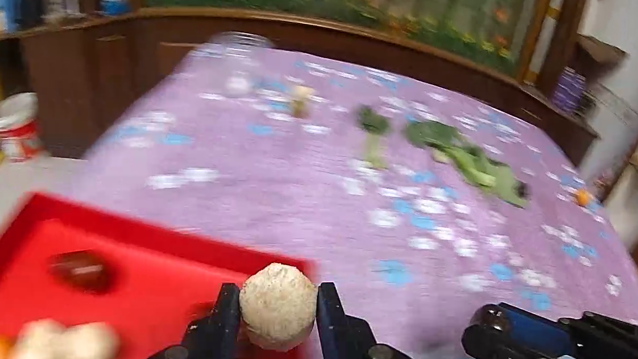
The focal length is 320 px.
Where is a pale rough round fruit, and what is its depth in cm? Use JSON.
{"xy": [278, 308], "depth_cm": 11.1}
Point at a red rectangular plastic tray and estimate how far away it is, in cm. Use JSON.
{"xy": [156, 244], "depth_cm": 21.9}
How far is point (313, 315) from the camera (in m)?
0.113
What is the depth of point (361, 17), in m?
1.128
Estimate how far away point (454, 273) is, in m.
0.258
